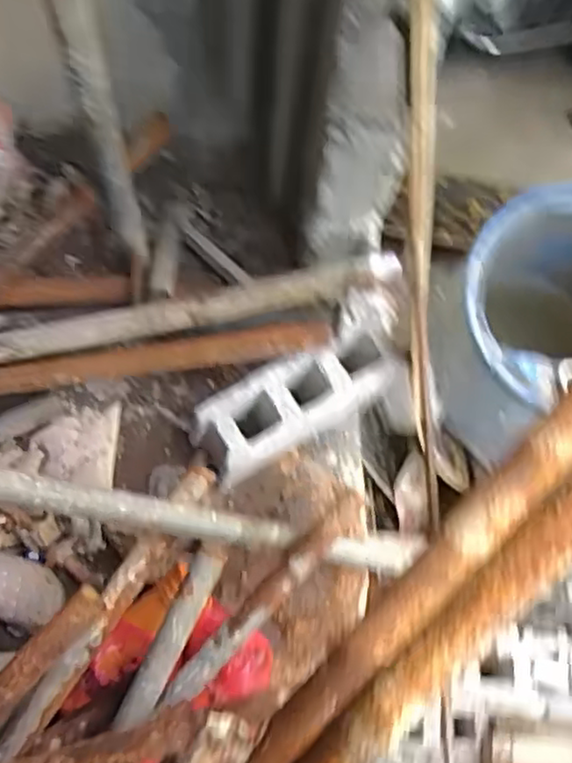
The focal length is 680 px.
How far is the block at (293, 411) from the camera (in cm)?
128.3
